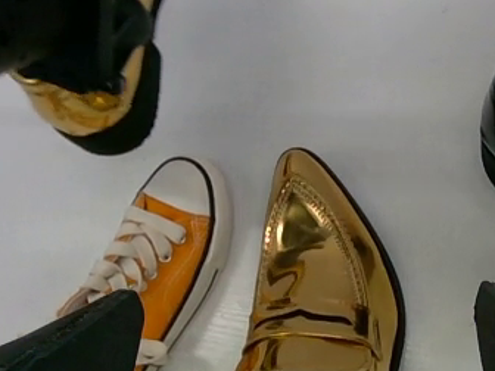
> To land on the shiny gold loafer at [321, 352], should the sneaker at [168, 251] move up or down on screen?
Down
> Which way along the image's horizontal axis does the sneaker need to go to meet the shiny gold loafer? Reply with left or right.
Right
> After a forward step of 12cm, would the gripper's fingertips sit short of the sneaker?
Yep
